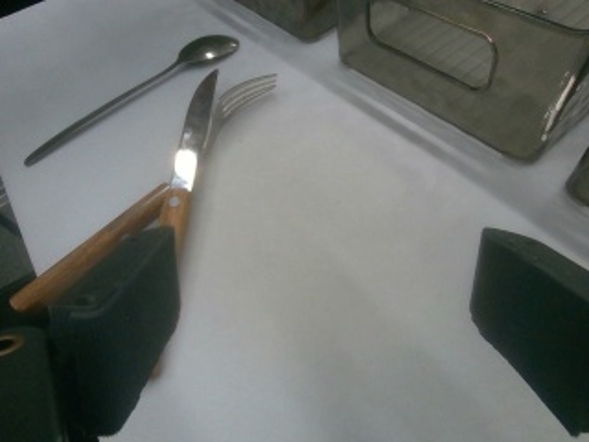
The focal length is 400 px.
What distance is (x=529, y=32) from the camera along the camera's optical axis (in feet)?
0.547

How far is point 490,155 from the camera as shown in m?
0.223

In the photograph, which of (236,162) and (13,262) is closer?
(236,162)

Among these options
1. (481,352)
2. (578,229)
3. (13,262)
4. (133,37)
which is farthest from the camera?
(13,262)

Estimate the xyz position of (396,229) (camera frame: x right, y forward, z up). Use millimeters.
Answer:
(52, 205, -4)

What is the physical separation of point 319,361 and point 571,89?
0.537 feet

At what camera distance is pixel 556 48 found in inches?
6.41

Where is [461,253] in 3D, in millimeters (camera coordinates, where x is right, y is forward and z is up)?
(80, 193, -16)

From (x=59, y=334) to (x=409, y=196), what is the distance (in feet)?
0.607

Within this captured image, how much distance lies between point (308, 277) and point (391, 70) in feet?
0.468

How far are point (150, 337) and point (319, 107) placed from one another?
214mm

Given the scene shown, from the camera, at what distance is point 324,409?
0.530 ft

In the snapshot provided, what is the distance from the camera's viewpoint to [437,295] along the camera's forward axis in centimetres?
18.2

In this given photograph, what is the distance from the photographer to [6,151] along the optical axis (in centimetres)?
28.4

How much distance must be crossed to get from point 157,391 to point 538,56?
21.9 cm

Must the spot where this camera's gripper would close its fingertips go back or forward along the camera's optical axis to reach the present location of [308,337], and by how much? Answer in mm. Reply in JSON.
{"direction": "forward", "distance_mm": 67}

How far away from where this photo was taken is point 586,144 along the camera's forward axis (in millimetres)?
218

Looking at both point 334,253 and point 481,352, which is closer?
point 481,352

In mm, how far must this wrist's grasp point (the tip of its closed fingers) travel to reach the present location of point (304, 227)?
101

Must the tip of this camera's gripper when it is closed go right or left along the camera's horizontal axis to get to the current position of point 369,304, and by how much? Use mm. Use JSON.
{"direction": "right", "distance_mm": 27}

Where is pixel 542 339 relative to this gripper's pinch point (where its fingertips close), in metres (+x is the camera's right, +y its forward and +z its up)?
(0.042, -0.034, -0.015)

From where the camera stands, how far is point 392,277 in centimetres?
19.0

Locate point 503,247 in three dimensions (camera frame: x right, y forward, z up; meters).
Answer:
(0.046, 0.089, -0.006)

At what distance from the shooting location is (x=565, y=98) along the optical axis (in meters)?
0.181

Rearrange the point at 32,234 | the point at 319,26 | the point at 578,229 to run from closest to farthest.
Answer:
the point at 578,229 → the point at 32,234 → the point at 319,26

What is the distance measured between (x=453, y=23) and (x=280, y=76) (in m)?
0.131

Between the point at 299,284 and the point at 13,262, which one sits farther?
the point at 13,262
